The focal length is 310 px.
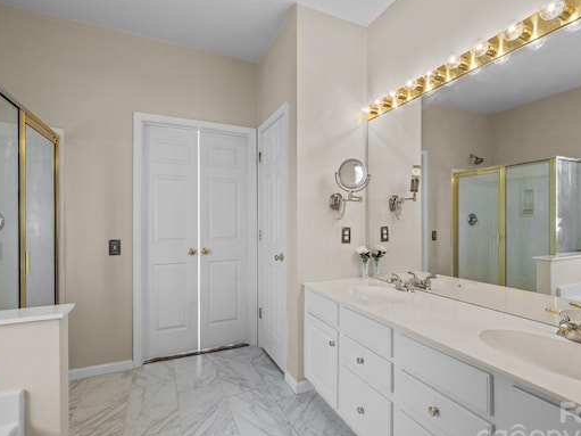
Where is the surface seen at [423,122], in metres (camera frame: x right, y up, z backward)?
(0.84, 0.60, -1.92)

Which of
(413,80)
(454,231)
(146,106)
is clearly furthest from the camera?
(146,106)

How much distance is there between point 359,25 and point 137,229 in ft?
8.05

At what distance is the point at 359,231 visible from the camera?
2.42m

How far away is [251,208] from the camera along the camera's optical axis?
3143 mm

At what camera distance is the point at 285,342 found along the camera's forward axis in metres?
2.43

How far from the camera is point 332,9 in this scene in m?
2.34

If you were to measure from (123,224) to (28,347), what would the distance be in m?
1.59

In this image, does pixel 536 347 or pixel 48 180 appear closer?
pixel 536 347

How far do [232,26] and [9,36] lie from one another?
1.60m

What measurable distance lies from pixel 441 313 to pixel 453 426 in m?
0.50

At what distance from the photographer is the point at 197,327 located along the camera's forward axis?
9.83 ft

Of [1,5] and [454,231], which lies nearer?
[454,231]

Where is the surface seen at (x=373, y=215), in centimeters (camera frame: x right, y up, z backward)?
(64, 2, -237)

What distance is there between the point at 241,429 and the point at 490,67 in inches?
95.4

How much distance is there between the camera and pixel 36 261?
219 cm

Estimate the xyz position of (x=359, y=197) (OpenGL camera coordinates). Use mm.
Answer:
(547, 157, -2417)

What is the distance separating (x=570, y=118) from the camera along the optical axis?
1.19m

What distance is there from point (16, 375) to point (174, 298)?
171cm

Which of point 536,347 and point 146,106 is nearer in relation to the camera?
point 536,347

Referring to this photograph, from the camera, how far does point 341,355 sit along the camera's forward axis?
1.75m

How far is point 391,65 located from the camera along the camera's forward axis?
225 centimetres

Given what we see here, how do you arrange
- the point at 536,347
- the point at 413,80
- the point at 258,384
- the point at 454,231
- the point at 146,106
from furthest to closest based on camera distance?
the point at 146,106, the point at 258,384, the point at 413,80, the point at 454,231, the point at 536,347
